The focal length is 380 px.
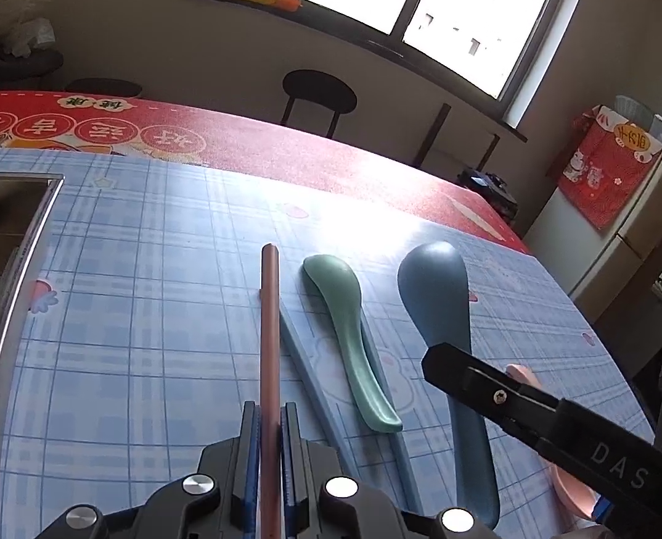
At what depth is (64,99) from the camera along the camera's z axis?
1.175ft

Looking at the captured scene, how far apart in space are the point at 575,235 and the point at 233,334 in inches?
72.44

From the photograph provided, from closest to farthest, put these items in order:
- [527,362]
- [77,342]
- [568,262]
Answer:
[77,342]
[527,362]
[568,262]

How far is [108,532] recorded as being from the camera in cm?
5.5

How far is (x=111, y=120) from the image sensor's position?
1.143ft

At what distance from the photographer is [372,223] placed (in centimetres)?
37.7

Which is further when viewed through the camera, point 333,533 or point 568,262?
point 568,262

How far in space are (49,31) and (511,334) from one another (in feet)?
3.598

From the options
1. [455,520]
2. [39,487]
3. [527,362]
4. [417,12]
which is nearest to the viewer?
[455,520]

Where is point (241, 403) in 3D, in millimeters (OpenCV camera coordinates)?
(-39, 60, 161)

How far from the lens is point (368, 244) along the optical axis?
337 millimetres

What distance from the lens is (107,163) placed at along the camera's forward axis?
27.2 cm

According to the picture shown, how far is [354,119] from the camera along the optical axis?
1308 mm

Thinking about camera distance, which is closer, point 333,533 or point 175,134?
point 333,533

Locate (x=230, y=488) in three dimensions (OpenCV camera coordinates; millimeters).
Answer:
(-21, 49, 73)

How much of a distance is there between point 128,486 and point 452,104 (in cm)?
159.2

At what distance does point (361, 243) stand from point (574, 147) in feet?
6.065

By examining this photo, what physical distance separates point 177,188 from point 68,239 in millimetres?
109

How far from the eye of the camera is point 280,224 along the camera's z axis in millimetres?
299

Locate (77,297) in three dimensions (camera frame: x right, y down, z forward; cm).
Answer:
(-12.8, 1.1, 16.2)

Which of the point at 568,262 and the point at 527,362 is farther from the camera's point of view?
the point at 568,262

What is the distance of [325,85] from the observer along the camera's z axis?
3.655 feet

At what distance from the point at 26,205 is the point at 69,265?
46 millimetres
